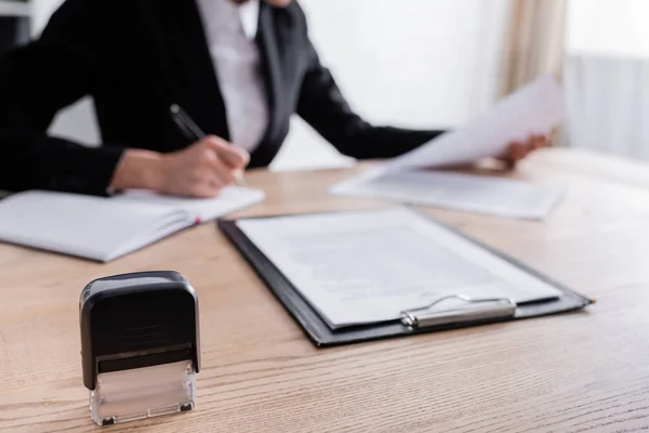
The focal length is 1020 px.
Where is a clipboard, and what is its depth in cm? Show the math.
Position in the image: (411, 316)
Edge pixels: (268, 287), (590, 303)
Span in the image = sqrt((590 - 268)^2 + (303 - 287)^2) = 322 px
Actual span: about 23.3 cm
Distance = focal length * actual span / span in the image = 1020 * 23.3 / 322 = 73.8 cm
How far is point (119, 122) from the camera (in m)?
1.257
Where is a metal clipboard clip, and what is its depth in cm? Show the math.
Position in the image: (460, 312)
Edge pixels: (401, 318), (516, 305)
Span in the image = sqrt((516 - 401)^2 + (318 - 305)^2) = 116 px
Actual span: about 8.3 cm
Distance = focal length * actual span / span in the image = 1020 * 8.3 / 116 = 73.0 cm
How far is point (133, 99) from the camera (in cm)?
122.5
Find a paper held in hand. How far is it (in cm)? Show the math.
Position in the image: (471, 149)
Edge pixels: (332, 193), (564, 115)
Span in the image = sqrt((564 - 332)^2 + (193 - 115)^2) = 245 px
Actual span: about 27.4 cm
Distance = focal length * actual span / span in the image = 1020 * 27.4 / 245 = 114.1 cm
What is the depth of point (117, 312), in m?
0.599
